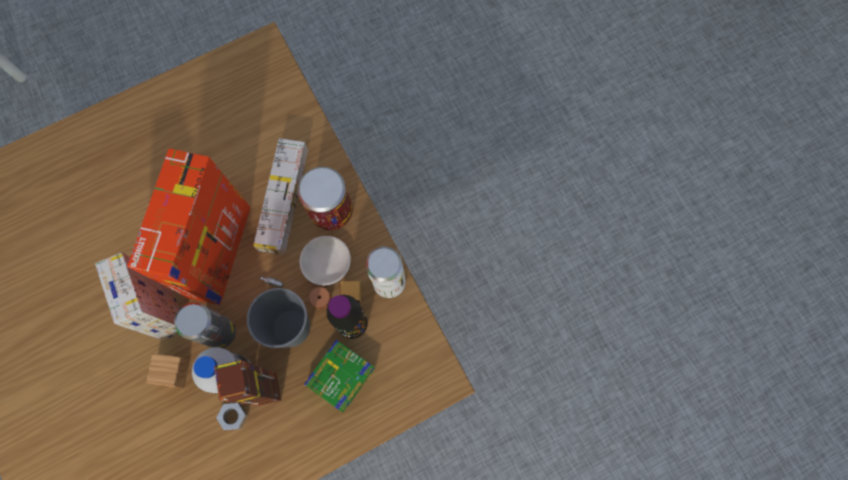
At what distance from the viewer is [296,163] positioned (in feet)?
3.71

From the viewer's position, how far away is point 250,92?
120.8 centimetres

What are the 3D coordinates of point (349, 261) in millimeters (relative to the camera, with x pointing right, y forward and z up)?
(-122, 1104, -35)

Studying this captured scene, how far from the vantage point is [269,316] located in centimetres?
106.5

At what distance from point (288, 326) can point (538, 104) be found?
3.527 ft

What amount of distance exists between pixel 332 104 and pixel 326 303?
3.041ft

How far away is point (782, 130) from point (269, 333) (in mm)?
1511

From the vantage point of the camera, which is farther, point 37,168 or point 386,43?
point 386,43

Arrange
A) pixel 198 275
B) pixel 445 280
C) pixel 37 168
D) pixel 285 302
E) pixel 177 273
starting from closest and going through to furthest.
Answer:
1. pixel 177 273
2. pixel 198 275
3. pixel 285 302
4. pixel 37 168
5. pixel 445 280

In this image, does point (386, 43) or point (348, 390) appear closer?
point (348, 390)

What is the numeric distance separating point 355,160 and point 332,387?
0.91 metres

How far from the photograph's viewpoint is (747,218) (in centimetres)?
176.8

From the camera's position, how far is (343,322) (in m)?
0.96

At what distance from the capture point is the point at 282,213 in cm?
110.8

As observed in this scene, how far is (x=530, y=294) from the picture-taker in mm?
1720

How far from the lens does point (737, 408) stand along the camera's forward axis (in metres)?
1.64

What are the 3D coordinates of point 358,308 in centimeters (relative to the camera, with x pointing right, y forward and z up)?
(-9.5, 98.0, -10.0)
